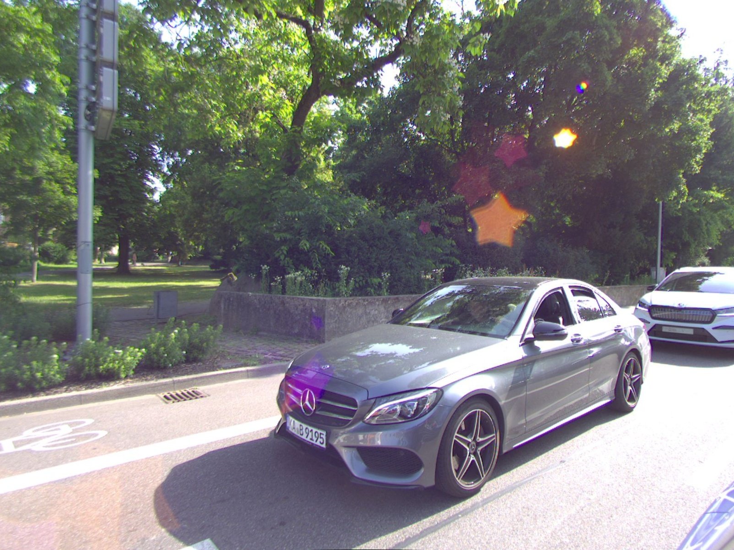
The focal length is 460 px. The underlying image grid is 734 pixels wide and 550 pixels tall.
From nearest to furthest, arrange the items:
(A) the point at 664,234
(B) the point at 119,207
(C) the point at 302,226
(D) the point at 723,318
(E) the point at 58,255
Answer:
(D) the point at 723,318 < (C) the point at 302,226 < (A) the point at 664,234 < (B) the point at 119,207 < (E) the point at 58,255

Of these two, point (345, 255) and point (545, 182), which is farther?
point (545, 182)

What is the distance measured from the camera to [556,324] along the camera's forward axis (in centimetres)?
450

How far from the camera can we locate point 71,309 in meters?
12.8

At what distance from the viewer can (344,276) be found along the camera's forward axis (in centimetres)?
1023

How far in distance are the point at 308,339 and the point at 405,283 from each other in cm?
368

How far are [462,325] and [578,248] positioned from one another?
14.9 metres

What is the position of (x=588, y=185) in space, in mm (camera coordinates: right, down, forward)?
(12305, -4809, 25279)

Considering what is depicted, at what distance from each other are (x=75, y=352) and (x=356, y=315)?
15.2 feet

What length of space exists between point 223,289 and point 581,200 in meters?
24.3

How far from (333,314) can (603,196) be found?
58.5ft

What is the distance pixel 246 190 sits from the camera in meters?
13.0

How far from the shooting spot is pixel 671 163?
18093mm

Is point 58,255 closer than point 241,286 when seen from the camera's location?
No

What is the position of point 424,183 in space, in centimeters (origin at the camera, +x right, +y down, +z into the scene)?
(240, -372, 1913)

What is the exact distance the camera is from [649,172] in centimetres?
1661

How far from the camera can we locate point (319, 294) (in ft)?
29.5

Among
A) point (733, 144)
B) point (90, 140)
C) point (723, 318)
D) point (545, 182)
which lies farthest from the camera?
point (733, 144)

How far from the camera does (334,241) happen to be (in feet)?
33.5

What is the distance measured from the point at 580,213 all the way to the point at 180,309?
2009 cm

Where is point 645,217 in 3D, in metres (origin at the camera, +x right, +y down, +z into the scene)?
(14.33, -2.87, 23.36)

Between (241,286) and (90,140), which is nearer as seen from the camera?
(90,140)

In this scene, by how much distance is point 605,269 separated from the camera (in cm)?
2019
